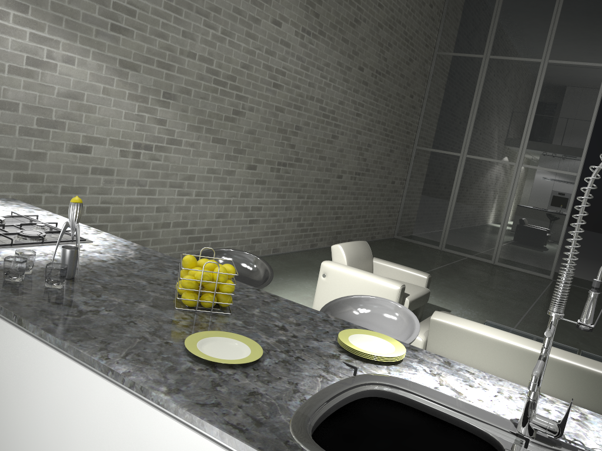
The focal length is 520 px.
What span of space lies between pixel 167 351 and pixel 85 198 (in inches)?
141

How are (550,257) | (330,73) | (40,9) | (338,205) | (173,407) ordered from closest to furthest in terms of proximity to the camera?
(173,407) < (40,9) < (330,73) < (338,205) < (550,257)

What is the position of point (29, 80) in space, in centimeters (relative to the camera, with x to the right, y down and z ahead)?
(-203, -109, 391)

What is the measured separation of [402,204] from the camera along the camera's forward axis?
11.3 meters

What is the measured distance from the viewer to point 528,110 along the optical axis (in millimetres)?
9976

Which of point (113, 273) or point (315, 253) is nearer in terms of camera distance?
point (113, 273)

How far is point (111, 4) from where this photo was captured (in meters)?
4.33

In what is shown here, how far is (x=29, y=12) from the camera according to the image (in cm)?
378

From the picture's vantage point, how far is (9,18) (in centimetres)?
368

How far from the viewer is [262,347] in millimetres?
1523

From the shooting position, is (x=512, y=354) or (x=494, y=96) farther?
(x=494, y=96)

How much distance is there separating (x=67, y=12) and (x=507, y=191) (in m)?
8.57

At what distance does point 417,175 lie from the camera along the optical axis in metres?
11.1

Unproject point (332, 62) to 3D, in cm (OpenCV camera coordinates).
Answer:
(45, -235, 753)

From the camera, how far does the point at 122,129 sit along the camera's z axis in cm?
472

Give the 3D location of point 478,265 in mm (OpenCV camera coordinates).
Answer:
(3378, 756, 9937)

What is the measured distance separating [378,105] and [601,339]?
16.7 feet

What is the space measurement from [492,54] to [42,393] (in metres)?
10.7

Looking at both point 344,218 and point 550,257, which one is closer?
point 344,218

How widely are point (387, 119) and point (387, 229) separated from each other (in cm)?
247

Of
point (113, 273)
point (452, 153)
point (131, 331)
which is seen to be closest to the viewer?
point (131, 331)

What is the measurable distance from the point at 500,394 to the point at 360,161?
25.5ft

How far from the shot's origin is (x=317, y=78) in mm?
7282
